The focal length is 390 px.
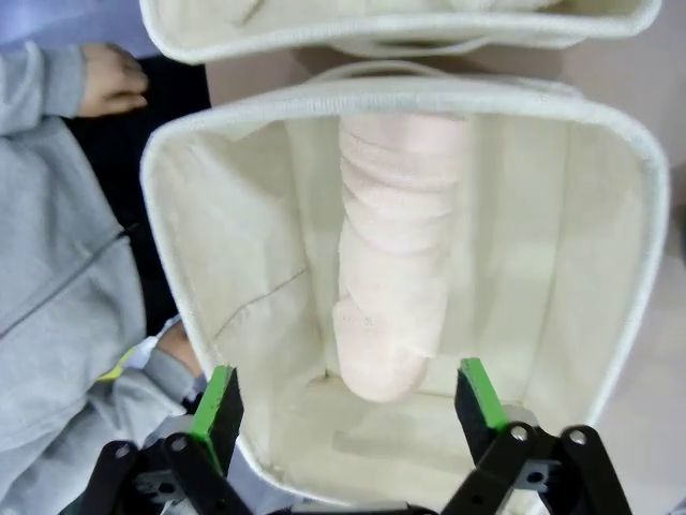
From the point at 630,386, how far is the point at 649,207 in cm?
27.6

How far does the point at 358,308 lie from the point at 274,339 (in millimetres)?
85

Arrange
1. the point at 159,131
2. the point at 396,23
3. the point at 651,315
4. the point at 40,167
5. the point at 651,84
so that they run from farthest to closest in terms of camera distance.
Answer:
the point at 40,167, the point at 651,315, the point at 651,84, the point at 159,131, the point at 396,23

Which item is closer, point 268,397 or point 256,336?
point 256,336

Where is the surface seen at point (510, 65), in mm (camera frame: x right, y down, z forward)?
(104, -122, 205)

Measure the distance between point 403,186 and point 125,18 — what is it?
119.3 centimetres

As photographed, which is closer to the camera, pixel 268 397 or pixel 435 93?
pixel 435 93

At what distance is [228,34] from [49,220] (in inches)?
9.51

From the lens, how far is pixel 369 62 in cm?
23.1

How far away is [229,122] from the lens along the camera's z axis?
0.138 m

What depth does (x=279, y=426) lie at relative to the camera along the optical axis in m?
0.310

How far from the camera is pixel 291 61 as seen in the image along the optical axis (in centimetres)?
24.9

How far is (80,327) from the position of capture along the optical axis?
32.5 cm

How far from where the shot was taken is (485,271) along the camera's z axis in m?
0.275

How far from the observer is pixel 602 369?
140mm

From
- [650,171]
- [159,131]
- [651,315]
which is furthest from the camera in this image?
[651,315]

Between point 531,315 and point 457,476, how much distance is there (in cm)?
14.2

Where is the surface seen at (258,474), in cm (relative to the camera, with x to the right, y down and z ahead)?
(-6.7, 16.9, 27.5)

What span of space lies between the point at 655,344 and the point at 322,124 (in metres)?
0.328

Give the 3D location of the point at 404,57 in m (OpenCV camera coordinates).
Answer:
(0.039, -0.131, 0.223)

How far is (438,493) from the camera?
0.261 metres

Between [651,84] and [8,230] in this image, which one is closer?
[651,84]

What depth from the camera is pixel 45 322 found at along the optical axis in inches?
11.45
